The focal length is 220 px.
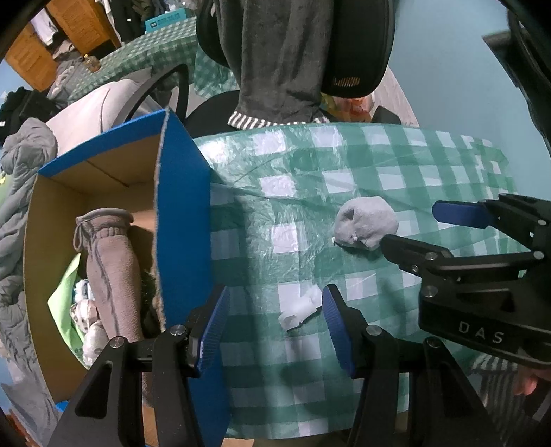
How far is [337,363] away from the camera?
0.188m

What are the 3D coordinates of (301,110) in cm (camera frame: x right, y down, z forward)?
(6.2, -27.7, 47.2)

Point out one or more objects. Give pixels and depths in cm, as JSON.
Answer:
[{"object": "rolled grey-brown garment", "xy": [109, 269], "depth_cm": 15.3}, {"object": "small white scrap", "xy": [300, 310], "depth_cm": 19.1}, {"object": "blue cardboard box", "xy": [182, 220], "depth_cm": 14.9}]

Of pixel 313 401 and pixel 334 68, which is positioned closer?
pixel 313 401

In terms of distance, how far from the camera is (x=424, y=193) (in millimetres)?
225

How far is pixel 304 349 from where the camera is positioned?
194 millimetres

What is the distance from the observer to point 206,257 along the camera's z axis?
0.197 meters

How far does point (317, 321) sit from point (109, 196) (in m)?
0.311

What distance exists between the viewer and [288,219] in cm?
22.3

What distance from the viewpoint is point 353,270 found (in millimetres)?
210

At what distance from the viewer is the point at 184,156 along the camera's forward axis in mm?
159

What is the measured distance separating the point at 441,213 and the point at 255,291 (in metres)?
0.188

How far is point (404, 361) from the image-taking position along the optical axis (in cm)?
5.9

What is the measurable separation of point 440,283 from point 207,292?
18.3 centimetres

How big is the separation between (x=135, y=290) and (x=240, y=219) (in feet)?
0.417

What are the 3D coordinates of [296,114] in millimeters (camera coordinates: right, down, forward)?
(50, -267, 477)

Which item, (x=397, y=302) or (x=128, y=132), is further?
(x=397, y=302)

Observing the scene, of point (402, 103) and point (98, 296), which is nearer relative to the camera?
point (98, 296)
